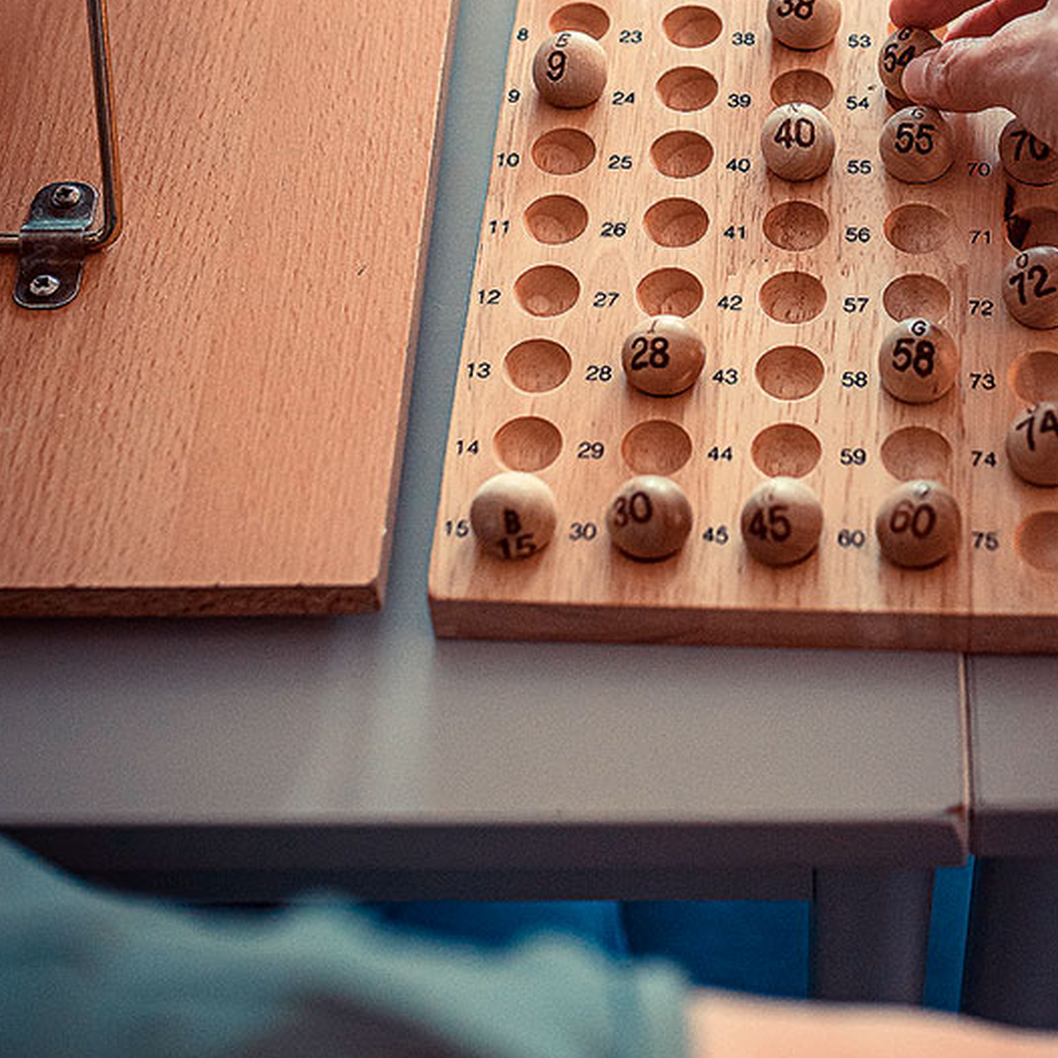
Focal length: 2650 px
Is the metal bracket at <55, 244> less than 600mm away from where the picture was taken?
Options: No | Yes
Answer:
No
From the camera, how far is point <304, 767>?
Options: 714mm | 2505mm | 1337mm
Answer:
714mm
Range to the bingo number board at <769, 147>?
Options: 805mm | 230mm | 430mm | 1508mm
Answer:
805mm
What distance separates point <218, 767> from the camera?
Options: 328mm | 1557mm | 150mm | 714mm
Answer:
714mm
